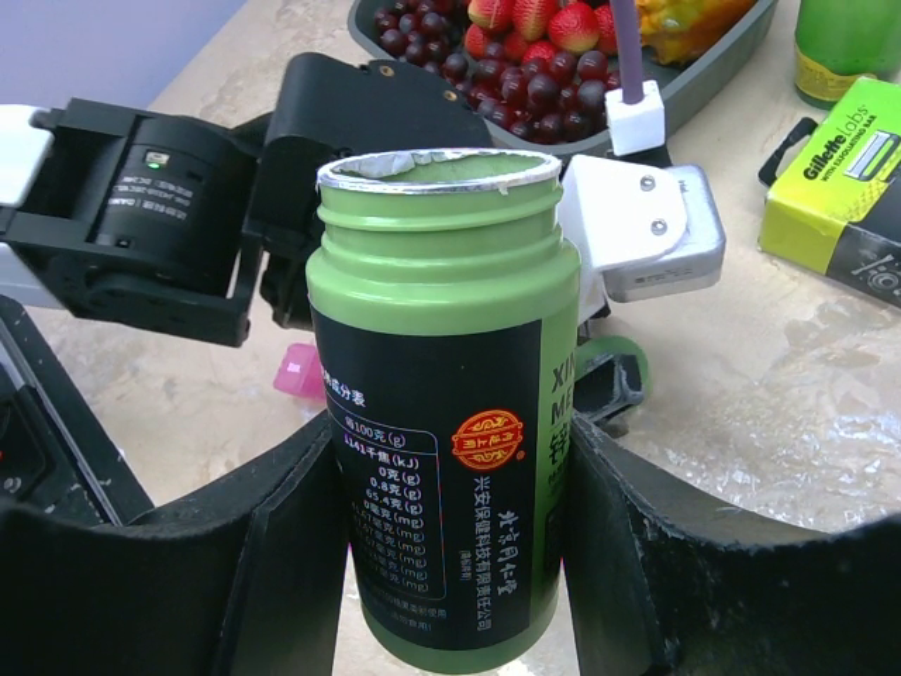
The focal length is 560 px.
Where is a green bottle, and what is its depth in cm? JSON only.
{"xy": [442, 273], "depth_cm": 8.1}
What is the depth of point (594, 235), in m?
0.194
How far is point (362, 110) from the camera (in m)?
0.158
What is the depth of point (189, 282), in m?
0.192
